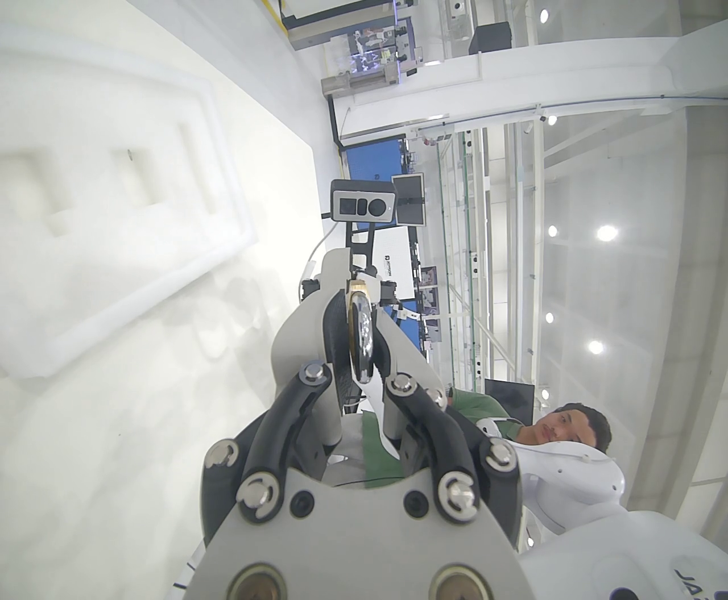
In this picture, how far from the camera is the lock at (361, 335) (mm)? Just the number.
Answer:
116
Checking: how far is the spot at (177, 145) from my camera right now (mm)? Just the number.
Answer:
278
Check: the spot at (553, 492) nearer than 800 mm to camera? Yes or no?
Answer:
yes
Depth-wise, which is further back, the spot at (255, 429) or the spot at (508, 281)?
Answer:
spot at (508, 281)
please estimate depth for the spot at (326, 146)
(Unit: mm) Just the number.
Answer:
3571
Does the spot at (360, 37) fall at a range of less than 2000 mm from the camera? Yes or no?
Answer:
no
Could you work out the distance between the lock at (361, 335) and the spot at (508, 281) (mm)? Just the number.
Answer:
6138
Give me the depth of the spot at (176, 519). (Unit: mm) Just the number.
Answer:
279
